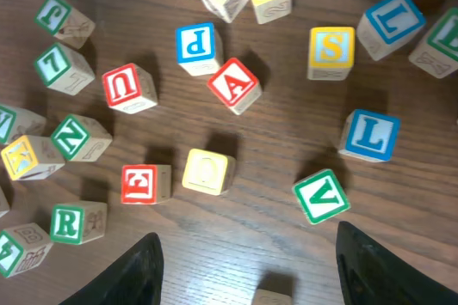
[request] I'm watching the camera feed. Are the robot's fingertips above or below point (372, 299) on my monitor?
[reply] above
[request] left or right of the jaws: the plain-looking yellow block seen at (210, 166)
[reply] left
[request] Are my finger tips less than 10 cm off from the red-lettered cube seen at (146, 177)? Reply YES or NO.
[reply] NO
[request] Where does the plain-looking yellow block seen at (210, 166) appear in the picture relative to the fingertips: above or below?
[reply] above
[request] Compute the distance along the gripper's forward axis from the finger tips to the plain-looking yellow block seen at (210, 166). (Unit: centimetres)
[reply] 11.1 cm
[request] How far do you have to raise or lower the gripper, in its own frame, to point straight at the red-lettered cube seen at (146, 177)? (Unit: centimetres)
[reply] 3.9 cm down
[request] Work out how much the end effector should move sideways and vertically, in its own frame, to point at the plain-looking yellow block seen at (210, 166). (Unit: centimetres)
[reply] 2.3 cm left and 2.6 cm down
